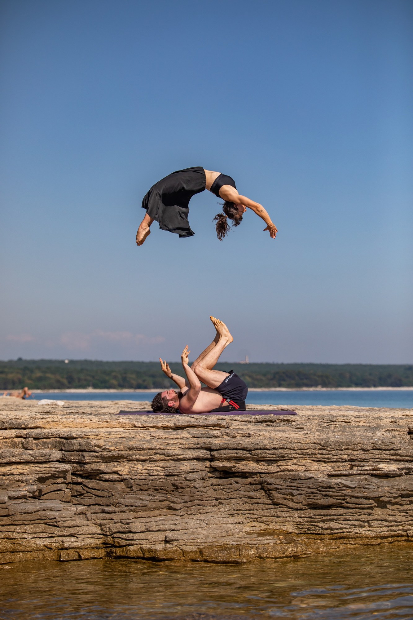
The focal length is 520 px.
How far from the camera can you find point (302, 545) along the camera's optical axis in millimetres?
7562

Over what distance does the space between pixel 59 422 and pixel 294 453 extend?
3.49 meters

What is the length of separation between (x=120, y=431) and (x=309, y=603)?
3.37 metres

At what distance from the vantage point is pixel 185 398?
8562 mm

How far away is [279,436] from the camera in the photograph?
25.5 feet

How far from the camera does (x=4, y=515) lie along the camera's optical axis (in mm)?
7227

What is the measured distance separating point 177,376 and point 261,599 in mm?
3831

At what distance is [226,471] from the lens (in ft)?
25.2

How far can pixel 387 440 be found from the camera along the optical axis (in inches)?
314

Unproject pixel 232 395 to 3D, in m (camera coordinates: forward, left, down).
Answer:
(9.05, -0.45, 1.47)

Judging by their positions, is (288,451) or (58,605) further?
(288,451)

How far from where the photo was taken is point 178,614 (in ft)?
18.8

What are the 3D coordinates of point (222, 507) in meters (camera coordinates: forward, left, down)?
(7.60, -0.23, 2.87)

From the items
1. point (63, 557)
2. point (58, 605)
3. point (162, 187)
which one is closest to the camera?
point (58, 605)

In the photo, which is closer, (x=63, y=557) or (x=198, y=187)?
(x=63, y=557)

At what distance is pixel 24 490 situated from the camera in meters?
7.26

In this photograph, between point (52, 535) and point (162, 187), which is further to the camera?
point (162, 187)

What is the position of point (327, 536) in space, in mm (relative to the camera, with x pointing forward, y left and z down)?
(7703, -1785, 3327)

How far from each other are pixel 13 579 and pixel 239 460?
10.9ft

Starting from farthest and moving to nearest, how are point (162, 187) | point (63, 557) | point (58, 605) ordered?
point (162, 187)
point (63, 557)
point (58, 605)

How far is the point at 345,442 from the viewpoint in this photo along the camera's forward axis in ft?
25.8

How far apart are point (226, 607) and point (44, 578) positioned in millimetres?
2438

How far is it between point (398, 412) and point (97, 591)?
585 centimetres
